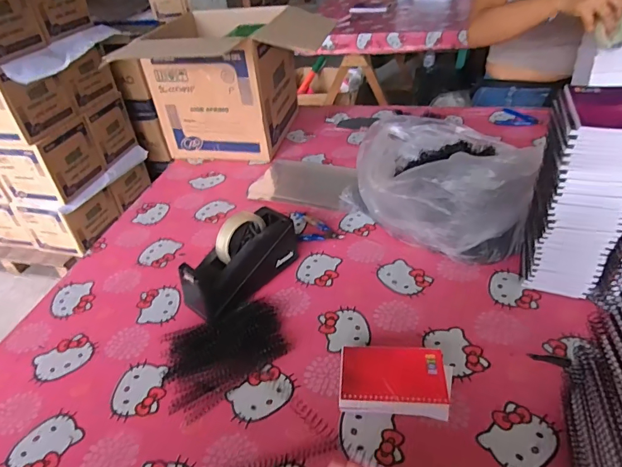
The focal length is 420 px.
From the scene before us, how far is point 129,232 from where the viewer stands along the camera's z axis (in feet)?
3.021

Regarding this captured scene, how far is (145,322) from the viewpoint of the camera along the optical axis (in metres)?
0.705

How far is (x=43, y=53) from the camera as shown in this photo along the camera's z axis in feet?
6.179

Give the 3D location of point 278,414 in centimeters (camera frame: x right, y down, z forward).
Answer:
(-4.2, 23.6, 55.3)

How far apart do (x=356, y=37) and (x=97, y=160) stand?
4.869 ft

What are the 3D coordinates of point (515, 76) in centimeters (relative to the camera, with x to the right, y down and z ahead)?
(59.0, -45.4, 122.3)

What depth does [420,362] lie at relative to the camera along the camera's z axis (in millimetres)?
562

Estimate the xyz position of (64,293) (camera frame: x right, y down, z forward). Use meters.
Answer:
(-0.449, 0.109, 0.773)

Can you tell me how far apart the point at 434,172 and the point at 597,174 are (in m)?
0.221

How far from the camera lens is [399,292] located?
2.310 ft

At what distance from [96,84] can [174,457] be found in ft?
7.294

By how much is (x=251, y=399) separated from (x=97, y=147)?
201.2cm

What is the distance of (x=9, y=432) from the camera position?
567mm

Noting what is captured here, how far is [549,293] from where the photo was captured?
2.188 feet

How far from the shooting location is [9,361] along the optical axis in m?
0.662

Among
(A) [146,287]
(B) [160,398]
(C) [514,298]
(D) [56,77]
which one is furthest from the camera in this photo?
(D) [56,77]

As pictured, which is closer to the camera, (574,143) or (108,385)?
(574,143)

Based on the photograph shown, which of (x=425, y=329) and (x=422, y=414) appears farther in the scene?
(x=425, y=329)

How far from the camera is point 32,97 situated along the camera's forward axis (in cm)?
182.9

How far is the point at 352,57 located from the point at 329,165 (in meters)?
1.446

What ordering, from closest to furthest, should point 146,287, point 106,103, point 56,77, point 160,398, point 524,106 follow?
1. point 160,398
2. point 146,287
3. point 524,106
4. point 56,77
5. point 106,103

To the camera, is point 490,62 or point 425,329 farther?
point 490,62

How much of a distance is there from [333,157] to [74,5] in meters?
1.704
